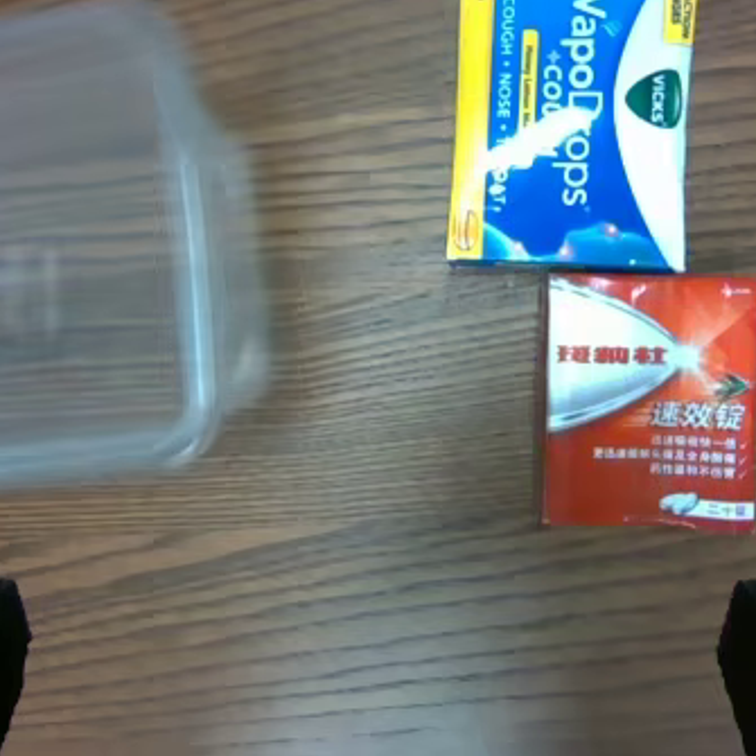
the red packet near [653, 339] separation from fingertips (millimetres): 185
